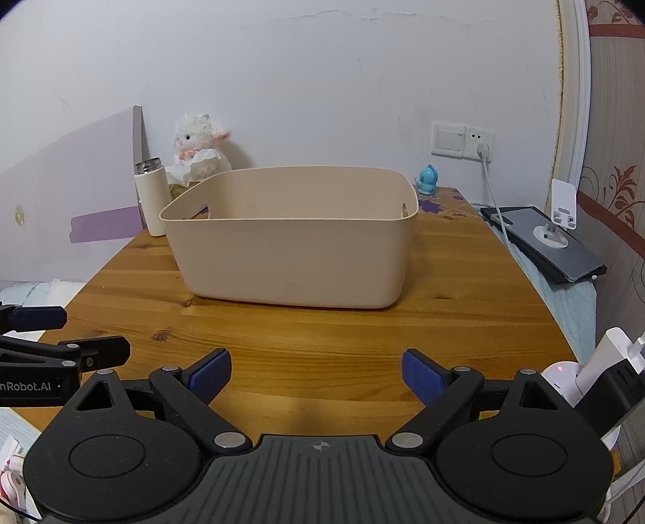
Prompt: Can you measure the spot at pixel 442,350 to the spot at pixel 385,331, in inches?
Response: 2.6 in

Prompt: what is distance of the spot at pixel 109,254 to the camera
(Unit: inches)
Response: 31.9 in

Prompt: Report the depth value at the spot at pixel 196,201. (Unit: inches)
Response: 16.0 in

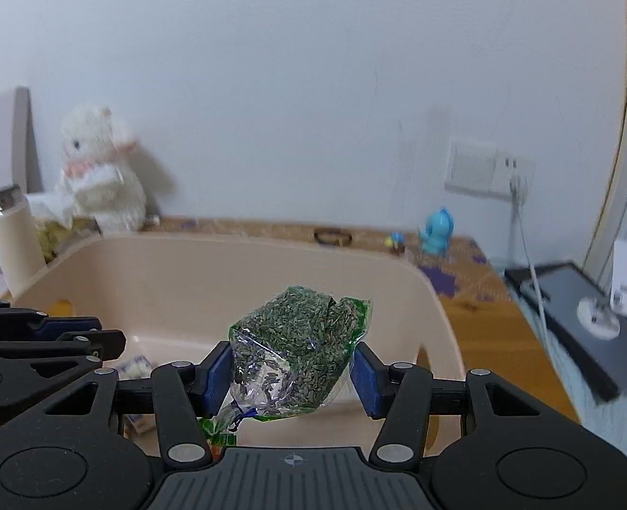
Prompt: Can you measure the spot at pixel 124,269 to the spot at pixel 291,340, in inches?
Response: 9.3 in

Prompt: what is distance of the spot at pixel 451,73 to the camera
(Unit: inches)
Response: 19.0 in

Prompt: Report the depth value at the spot at pixel 375,475. (Unit: inches)
Response: 2.0 in

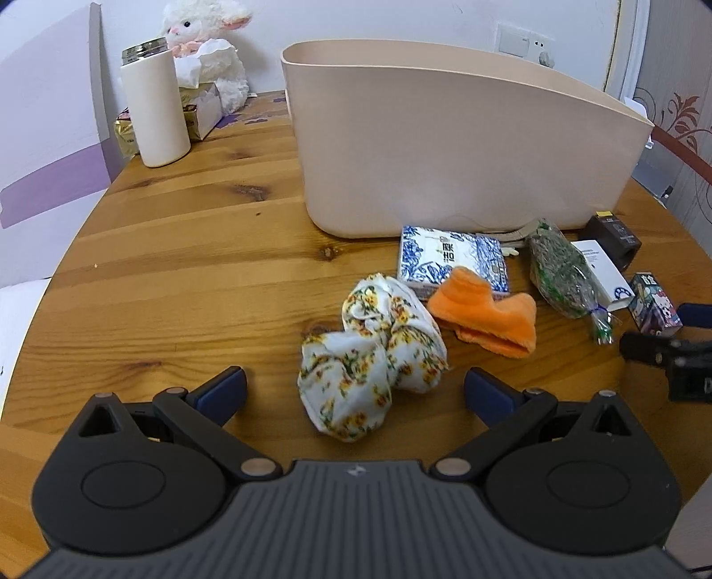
Prompt: Can you measure the spot at pixel 335,243 to the spot at pixel 404,316, in inches?
Response: 3.7 in

Prompt: what is distance of the spot at pixel 230,388 to the camera
(Unit: inches)
Response: 4.9 in

Prompt: Report the depth value at the spot at pixel 309,295. (Unit: inches)
Response: 7.7 in

